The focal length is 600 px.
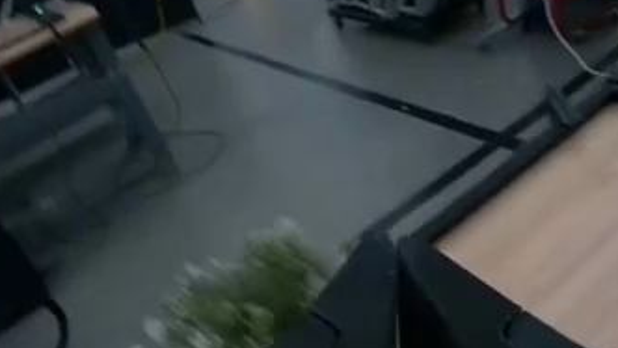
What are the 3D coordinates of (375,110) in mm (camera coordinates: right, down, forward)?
(310, -295, 2802)

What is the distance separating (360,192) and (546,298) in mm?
1783

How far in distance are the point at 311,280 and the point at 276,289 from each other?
2.1cm

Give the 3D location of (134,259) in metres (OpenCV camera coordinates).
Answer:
(-0.690, 0.341, 2.440)

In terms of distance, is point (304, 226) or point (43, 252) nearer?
point (304, 226)

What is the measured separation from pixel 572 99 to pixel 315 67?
1.53 m

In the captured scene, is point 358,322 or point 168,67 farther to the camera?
point 168,67

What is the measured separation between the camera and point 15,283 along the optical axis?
2314 millimetres

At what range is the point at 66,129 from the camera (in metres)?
3.05

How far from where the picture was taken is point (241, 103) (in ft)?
11.07

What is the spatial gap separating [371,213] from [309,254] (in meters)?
1.83

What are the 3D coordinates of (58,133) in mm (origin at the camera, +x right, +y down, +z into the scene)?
(-1126, -185, 2763)

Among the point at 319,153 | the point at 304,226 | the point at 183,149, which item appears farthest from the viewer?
the point at 183,149

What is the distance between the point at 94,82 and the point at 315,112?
1040mm

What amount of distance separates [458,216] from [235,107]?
2818 mm

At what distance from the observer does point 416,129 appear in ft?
8.33

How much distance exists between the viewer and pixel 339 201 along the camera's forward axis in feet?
7.55

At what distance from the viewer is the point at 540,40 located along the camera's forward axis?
282.1cm

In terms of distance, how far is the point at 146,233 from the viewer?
2.58 m

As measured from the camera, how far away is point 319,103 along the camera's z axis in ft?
10.02

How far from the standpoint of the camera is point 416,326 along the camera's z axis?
0.09 metres

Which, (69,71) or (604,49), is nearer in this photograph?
(604,49)

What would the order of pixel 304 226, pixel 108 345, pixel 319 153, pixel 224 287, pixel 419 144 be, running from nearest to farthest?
pixel 224 287, pixel 108 345, pixel 304 226, pixel 419 144, pixel 319 153
